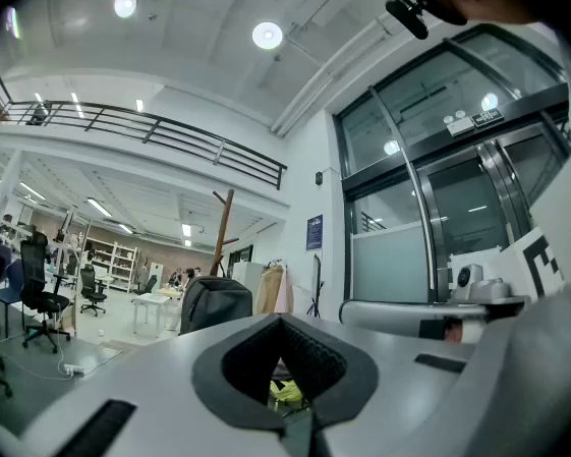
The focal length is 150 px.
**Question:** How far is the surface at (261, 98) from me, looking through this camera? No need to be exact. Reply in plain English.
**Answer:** Close to 3.2 metres.

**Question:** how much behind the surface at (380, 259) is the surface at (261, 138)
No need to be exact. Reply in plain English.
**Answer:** Depth difference is 1.7 metres.

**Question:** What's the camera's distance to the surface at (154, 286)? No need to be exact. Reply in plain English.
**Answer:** Close to 4.3 metres.

